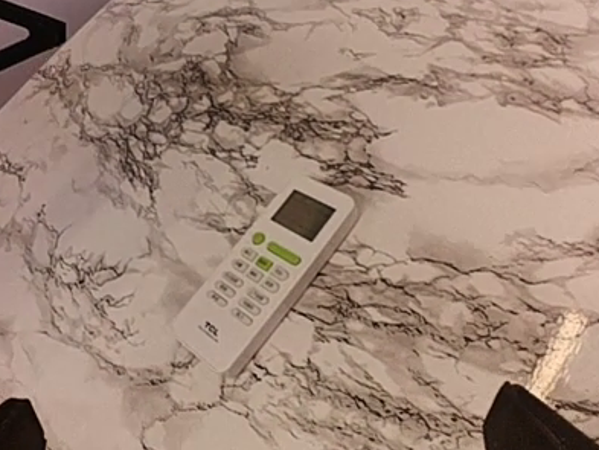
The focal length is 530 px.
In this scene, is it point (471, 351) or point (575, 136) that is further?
point (575, 136)

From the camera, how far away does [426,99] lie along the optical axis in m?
0.379

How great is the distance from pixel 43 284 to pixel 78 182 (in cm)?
10.9

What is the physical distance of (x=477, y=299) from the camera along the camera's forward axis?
0.289 m

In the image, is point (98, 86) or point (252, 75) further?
point (98, 86)

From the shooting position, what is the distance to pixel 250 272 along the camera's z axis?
1.095 feet

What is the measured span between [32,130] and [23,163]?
5.4 cm

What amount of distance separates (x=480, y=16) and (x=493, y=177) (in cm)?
16.9

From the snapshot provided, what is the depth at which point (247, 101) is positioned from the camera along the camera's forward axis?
444 millimetres

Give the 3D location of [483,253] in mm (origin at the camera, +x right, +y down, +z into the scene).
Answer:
(110, 19, 302)

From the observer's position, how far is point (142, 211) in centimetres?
41.6

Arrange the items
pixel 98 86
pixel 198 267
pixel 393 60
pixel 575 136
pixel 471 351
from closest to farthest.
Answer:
pixel 471 351, pixel 575 136, pixel 198 267, pixel 393 60, pixel 98 86

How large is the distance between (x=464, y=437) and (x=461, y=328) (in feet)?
0.201

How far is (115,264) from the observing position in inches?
15.51

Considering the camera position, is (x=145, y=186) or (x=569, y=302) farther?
(x=145, y=186)

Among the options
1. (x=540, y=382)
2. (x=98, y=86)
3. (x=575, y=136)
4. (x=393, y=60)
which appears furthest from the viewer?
(x=98, y=86)

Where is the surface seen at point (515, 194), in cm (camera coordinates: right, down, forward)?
(13.7, -1.7, 31.3)

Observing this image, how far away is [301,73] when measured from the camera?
0.441m

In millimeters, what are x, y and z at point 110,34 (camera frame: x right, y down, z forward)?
(-241, -241, 609)

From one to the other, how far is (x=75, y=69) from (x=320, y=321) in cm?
47.3

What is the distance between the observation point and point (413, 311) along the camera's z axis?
298 mm

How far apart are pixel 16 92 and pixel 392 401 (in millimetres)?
677

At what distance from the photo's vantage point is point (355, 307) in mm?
313
